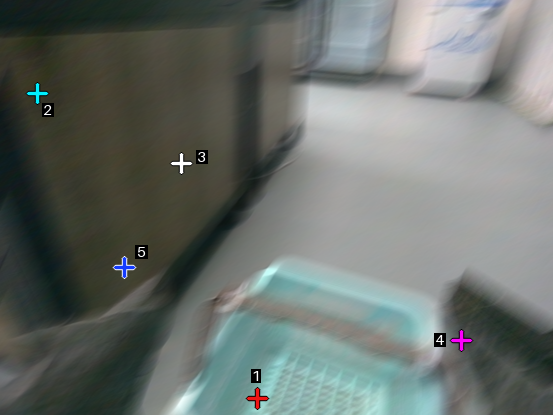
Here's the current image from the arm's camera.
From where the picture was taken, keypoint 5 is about 543 mm away.
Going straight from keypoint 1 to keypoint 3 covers 439 mm.
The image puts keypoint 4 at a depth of 90 mm.
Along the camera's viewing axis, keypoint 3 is 663 mm out.
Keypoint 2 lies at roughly 352 mm from the camera.
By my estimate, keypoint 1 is 567 mm from the camera.
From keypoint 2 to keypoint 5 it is 284 mm.
